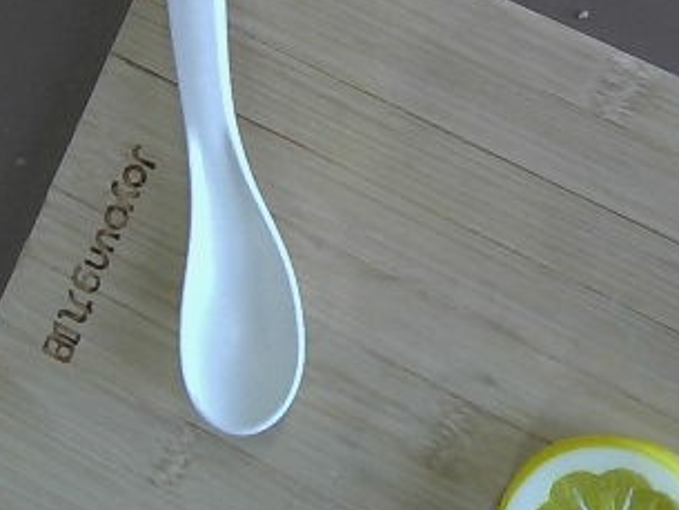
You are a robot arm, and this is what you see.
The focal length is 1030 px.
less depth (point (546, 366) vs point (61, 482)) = Point (546, 366)
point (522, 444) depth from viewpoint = 0.29 m
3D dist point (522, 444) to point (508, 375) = 0.02 m
